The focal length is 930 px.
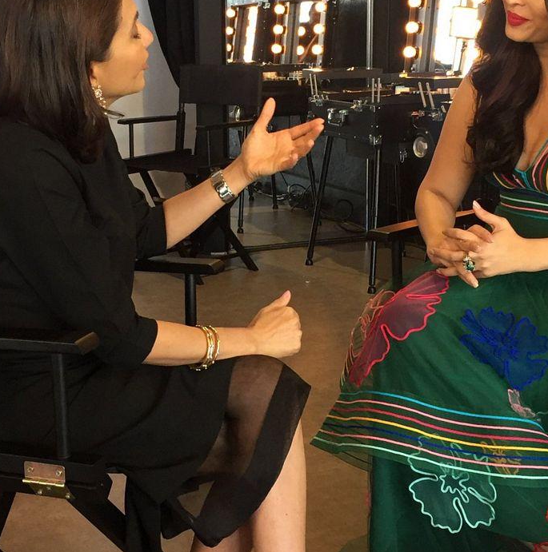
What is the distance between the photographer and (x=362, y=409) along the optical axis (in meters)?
1.74

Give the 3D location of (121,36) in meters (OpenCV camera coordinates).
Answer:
(-0.26, -0.40, 1.55)

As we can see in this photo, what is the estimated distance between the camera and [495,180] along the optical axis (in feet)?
6.66

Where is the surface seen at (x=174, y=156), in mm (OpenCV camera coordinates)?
(-488, -582, 4542)

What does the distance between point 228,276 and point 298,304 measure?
624 mm

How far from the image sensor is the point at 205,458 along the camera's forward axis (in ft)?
4.83

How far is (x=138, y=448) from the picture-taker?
145 centimetres

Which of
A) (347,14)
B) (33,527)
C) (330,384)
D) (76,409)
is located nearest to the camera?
(76,409)

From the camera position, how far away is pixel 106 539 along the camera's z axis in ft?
7.25

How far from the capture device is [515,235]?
175 centimetres

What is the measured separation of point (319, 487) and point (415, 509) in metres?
0.68

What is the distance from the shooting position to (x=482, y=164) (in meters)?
1.99

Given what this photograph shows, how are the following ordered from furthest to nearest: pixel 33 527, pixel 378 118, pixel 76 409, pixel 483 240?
1. pixel 378 118
2. pixel 33 527
3. pixel 483 240
4. pixel 76 409

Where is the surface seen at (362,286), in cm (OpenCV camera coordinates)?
(40, 5, 421)

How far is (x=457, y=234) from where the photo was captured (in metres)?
1.76

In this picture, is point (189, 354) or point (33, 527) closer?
point (189, 354)

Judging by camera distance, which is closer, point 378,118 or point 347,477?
point 347,477

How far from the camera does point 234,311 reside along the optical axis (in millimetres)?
3935

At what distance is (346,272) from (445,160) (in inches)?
92.5

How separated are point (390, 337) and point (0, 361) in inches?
27.5

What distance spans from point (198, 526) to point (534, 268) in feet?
2.58

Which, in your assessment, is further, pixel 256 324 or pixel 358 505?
pixel 358 505

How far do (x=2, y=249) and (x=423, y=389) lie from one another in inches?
30.4
